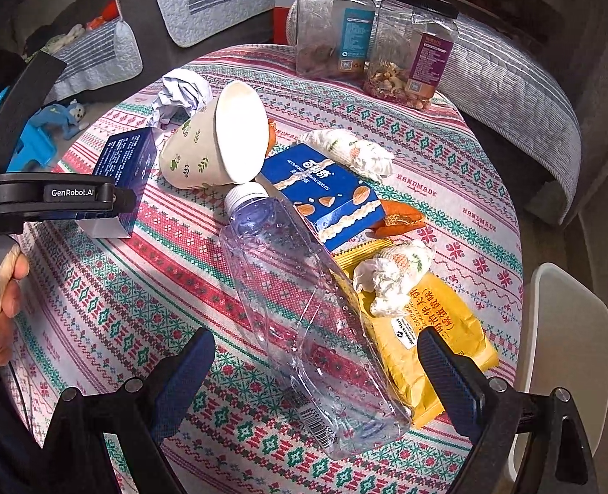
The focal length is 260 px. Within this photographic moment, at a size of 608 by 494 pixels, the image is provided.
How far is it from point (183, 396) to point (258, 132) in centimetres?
17.2

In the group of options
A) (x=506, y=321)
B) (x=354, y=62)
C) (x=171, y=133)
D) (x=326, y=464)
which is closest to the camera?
(x=326, y=464)

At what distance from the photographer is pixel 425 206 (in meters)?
0.22

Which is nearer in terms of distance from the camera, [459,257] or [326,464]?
[326,464]

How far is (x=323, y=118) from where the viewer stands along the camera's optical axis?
26.7 centimetres

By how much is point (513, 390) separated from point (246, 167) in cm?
18.3

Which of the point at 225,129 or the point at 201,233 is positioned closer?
the point at 225,129

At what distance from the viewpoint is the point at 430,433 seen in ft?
0.43

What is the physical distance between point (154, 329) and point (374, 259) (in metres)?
0.16

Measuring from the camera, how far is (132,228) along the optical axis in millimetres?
201

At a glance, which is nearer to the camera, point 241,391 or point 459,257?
point 241,391

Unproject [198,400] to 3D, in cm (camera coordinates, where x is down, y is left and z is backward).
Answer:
(10.0, 7.2, -14.2)

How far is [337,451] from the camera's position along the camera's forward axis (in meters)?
0.11

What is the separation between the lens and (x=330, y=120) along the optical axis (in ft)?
0.87

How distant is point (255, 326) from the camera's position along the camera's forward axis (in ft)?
0.53

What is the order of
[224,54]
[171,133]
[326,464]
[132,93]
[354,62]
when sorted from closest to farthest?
[326,464], [171,133], [354,62], [224,54], [132,93]

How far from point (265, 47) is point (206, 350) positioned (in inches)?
18.63

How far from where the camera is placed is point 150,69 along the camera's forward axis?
0.60 meters

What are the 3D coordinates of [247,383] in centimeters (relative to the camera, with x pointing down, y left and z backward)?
(8.7, 3.7, -14.9)

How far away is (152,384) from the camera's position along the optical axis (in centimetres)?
6.7

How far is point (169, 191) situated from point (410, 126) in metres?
0.26

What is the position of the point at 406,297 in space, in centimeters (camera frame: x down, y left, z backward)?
(3.2, -6.6, -15.8)

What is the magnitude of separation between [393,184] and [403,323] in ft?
0.42
